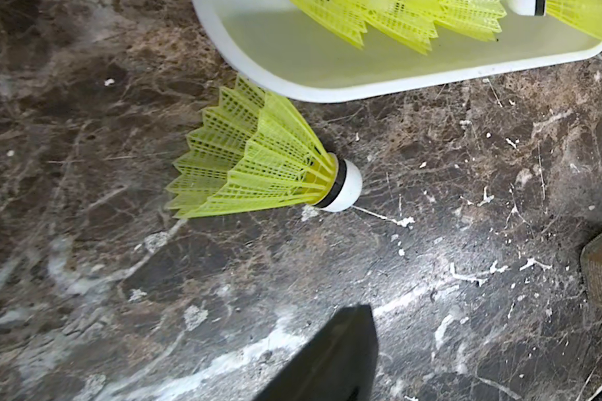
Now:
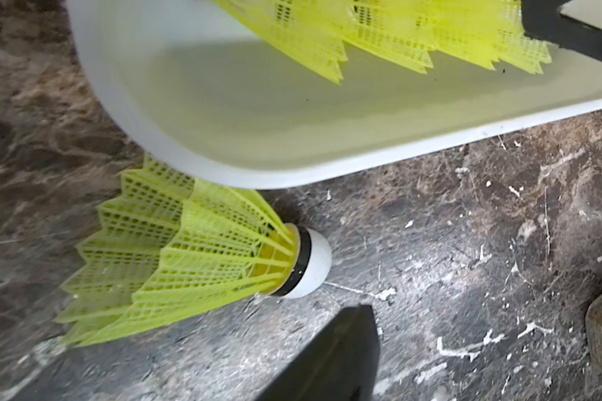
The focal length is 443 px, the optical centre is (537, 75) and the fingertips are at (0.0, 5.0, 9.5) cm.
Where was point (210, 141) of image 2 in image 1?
[277, 68]
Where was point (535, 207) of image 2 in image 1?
[530, 157]
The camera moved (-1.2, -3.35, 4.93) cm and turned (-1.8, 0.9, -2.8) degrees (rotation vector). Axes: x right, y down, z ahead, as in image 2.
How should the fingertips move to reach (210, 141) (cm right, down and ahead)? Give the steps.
In image 1: (277, 68)
Lens distortion: small
With the camera's turn undone = (277, 68) rotated by (1.8, -0.9, 2.8) degrees = (268, 41)
Disparity in y = 41 - 141 = -100 px
Pixels from centre = 41 - 75 = -34 px
Depth = (focal length * move down - pixels from centre * move ahead) / disparity = (443 * (-3.35) - (-34) * 4.93) / (-100) = (-1484.05 - (-167.62)) / (-100) = -1316.43 / (-100) = 13.2 cm
Right of the camera ≈ -9.8 cm
Down from the camera ≈ 1.8 cm
From the fingertips = (right, down, depth) - fingertips = (-9.8, 1.8, 13.2) - (0.0, 5.0, 9.5) = (-9.8, -3.2, 3.7) cm
Would closing now pinch that exact spot? no
